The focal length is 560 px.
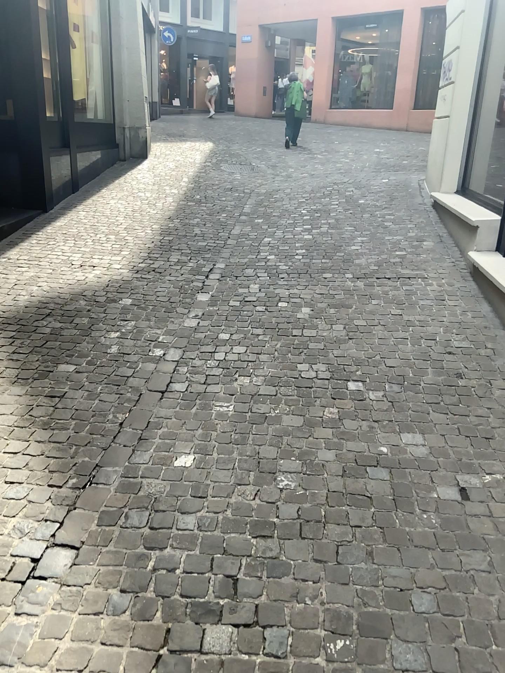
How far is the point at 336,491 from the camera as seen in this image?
238 centimetres

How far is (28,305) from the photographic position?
424 cm

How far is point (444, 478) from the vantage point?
2.47m

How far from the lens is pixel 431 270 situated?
4.95m

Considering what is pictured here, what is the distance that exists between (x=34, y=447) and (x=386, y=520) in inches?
64.0

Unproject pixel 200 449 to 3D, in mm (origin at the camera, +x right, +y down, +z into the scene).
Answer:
(-246, 575, 2674)

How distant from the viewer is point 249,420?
292 cm

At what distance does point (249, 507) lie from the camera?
228cm

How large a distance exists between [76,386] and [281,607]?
1.84 m

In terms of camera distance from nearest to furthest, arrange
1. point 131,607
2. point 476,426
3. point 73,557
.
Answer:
point 131,607, point 73,557, point 476,426

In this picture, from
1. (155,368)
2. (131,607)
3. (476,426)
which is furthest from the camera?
(155,368)

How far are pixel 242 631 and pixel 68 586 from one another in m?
0.61

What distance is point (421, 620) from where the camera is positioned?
1.78m

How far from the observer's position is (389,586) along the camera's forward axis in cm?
191

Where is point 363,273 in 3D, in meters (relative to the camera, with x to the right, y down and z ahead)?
(0.99, -0.49, 4.96)

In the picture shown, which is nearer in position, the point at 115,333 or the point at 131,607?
the point at 131,607

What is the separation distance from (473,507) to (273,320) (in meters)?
2.11

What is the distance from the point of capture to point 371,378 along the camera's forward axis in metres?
3.33

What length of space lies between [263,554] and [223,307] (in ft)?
8.21

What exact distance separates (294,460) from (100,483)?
87 centimetres

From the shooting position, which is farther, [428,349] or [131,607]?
[428,349]

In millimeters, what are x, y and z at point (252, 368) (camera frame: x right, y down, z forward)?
(6, 241, 3471)

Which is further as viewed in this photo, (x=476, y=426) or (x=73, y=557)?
(x=476, y=426)
